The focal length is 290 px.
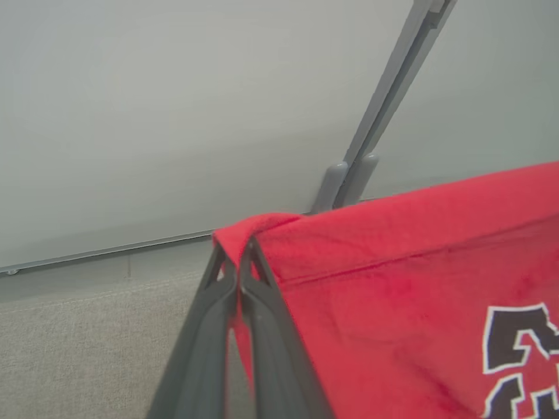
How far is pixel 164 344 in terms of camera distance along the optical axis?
24.3cm

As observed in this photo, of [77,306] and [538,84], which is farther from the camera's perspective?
[538,84]

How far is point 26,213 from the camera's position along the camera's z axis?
1.422 ft

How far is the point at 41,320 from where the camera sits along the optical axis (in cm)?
23.9

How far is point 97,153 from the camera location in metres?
0.378

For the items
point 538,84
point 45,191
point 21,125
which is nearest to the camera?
point 21,125

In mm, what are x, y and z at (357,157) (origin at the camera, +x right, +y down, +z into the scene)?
(148, -100, 582)

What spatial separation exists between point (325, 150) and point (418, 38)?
20.1 centimetres

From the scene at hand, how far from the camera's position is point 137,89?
0.318 m

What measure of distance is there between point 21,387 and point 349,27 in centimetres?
47.4

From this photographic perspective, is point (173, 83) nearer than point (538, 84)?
Yes

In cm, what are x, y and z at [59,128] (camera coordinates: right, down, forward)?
(-27.9, -10.3, 32.8)

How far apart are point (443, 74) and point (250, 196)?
0.365 meters

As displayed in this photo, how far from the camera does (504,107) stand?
21.37 inches

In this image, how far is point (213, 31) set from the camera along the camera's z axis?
292 millimetres

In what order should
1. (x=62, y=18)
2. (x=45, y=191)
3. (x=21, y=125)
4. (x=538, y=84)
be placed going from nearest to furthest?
(x=62, y=18)
(x=21, y=125)
(x=45, y=191)
(x=538, y=84)

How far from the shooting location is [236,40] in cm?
30.7

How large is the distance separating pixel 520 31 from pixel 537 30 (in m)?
0.030

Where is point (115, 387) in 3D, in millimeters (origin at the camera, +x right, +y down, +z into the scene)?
(-131, 144, 216)

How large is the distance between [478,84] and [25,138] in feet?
2.179

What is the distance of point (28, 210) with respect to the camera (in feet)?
1.403

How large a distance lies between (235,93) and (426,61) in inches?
10.70

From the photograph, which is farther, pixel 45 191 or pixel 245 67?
pixel 45 191
